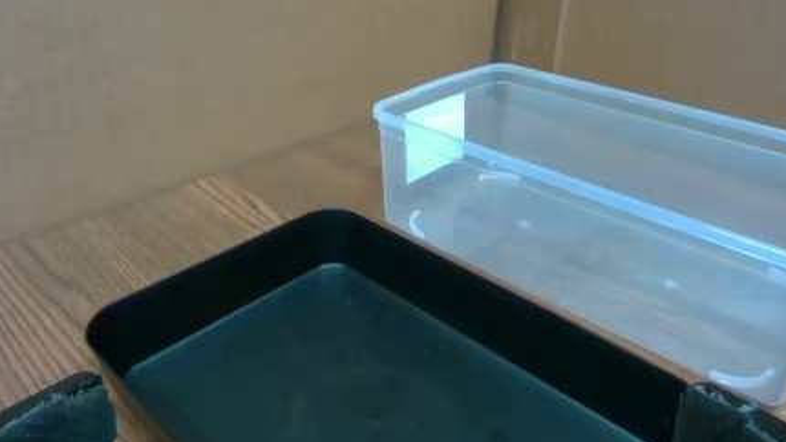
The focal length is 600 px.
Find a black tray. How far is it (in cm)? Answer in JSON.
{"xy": [388, 397], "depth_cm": 32.4}
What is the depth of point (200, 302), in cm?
36.3
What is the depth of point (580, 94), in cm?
50.4
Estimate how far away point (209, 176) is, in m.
0.56
